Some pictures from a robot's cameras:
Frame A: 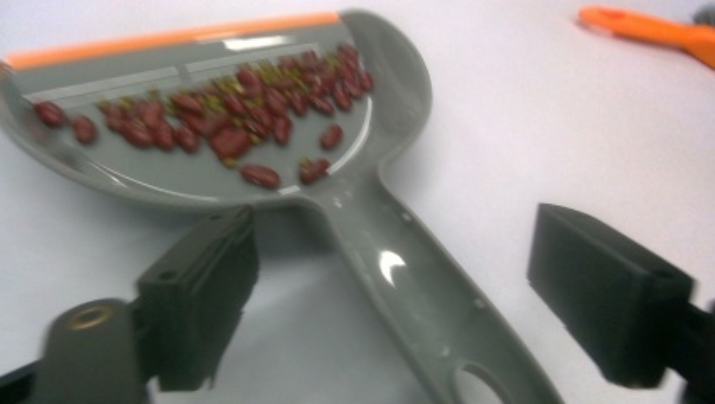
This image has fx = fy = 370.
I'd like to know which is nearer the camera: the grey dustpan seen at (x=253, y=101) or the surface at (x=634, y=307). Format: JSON {"estimate": "surface at (x=634, y=307)"}
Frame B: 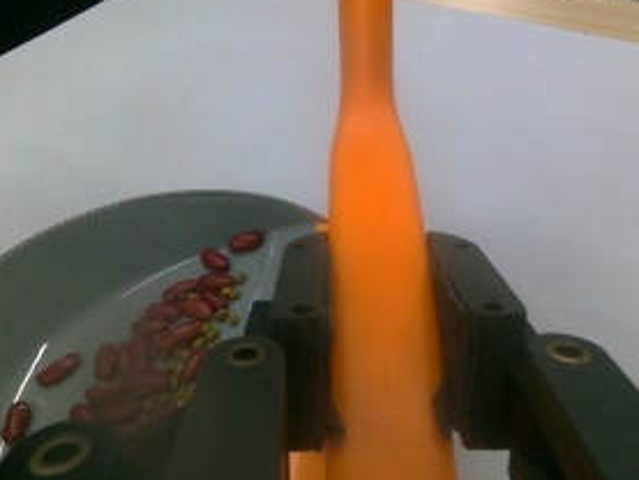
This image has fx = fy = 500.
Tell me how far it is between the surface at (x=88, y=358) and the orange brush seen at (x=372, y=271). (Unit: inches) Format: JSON {"estimate_in": 6}
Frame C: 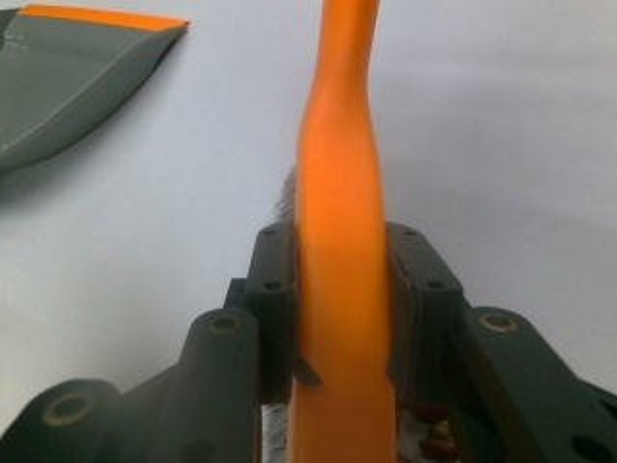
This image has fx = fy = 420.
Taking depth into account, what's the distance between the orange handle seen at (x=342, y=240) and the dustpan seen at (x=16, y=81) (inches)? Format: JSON {"estimate_in": 12}
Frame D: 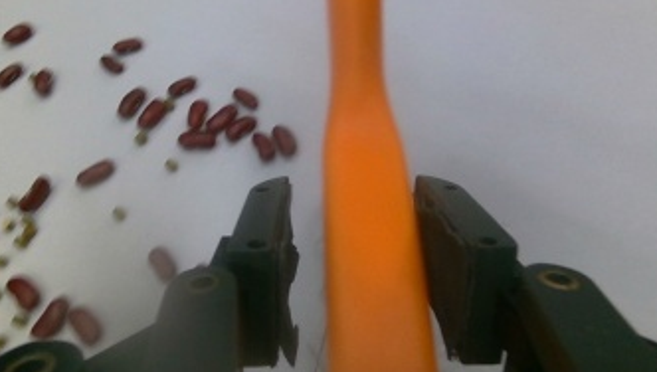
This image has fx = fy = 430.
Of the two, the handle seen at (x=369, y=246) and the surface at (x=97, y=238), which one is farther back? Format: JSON {"estimate": "surface at (x=97, y=238)"}
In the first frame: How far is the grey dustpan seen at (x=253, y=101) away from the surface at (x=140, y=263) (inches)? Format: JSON {"estimate_in": 4}
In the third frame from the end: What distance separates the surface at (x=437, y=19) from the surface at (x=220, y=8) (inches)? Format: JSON {"estimate_in": 7}
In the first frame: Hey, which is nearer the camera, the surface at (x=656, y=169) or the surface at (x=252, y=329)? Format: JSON {"estimate": "surface at (x=252, y=329)"}
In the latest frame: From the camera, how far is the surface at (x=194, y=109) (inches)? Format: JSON {"estimate_in": 8}
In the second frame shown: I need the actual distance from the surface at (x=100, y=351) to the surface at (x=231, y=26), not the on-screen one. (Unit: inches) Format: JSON {"estimate_in": 11}
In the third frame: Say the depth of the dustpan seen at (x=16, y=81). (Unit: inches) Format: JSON {"estimate_in": 11}
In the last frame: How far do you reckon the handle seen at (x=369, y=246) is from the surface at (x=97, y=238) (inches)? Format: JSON {"estimate_in": 5}
